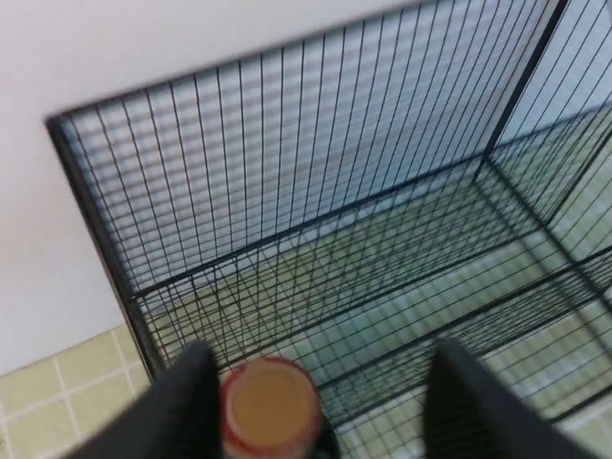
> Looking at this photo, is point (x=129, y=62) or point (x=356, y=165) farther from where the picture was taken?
The farther one is point (x=356, y=165).
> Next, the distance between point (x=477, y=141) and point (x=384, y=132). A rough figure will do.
Around 0.14 m, point to point.
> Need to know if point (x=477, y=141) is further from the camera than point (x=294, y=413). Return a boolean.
True
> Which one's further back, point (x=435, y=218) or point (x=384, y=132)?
Point (x=435, y=218) is deeper.
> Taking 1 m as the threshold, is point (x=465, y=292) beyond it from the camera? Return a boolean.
False
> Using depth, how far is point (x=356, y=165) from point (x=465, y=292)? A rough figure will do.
Roughly 0.17 m in a straight line.
